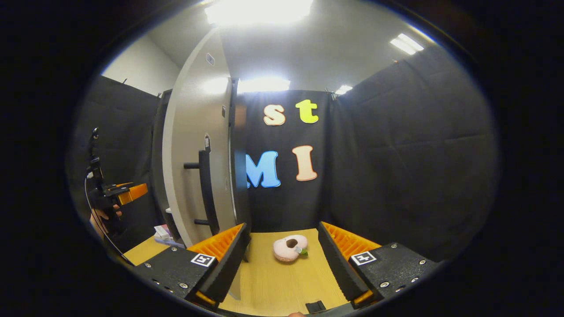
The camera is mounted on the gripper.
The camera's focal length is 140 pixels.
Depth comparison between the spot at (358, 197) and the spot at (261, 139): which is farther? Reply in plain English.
Probably the spot at (261, 139).

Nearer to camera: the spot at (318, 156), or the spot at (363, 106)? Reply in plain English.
It looks like the spot at (363, 106) is nearer.

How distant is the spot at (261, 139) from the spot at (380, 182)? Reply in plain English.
Estimated: 82.6 cm.

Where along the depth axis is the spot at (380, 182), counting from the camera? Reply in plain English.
The depth is 59.3 cm.

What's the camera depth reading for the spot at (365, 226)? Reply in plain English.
61.2 cm.

